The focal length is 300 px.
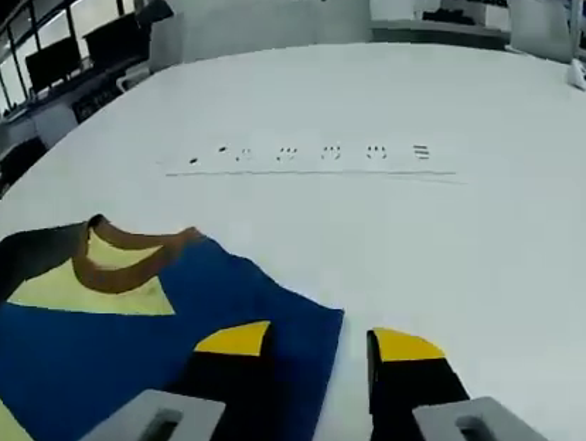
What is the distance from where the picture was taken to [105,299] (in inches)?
6.96

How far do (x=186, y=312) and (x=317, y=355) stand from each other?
0.08m

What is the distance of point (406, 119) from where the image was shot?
0.994 feet

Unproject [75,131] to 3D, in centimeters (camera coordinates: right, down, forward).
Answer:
(-51.5, -19.1, 54.1)

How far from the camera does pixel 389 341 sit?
0.10m

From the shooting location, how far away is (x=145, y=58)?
1.87 m

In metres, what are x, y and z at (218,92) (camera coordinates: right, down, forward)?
(-0.136, -0.224, 0.486)

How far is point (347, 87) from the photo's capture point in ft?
1.34

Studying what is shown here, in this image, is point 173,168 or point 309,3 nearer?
point 173,168

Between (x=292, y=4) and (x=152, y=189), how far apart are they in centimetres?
77.6

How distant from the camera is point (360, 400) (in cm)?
11.7

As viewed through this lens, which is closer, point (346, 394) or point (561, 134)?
point (346, 394)

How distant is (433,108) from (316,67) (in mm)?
288

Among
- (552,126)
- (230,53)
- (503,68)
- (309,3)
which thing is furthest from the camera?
(230,53)

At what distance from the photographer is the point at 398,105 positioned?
335 mm

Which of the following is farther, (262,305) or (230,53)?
(230,53)

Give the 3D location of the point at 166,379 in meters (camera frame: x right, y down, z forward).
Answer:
(-0.067, 0.084, 0.131)

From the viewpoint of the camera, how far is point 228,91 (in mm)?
478

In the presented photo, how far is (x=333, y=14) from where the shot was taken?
1.93 m

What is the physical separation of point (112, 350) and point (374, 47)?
2.477 ft

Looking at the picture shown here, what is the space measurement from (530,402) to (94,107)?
230.9 cm

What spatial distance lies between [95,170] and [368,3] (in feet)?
5.60

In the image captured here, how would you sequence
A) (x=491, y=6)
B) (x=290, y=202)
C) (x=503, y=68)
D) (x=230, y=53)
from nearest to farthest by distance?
(x=290, y=202) < (x=503, y=68) < (x=230, y=53) < (x=491, y=6)
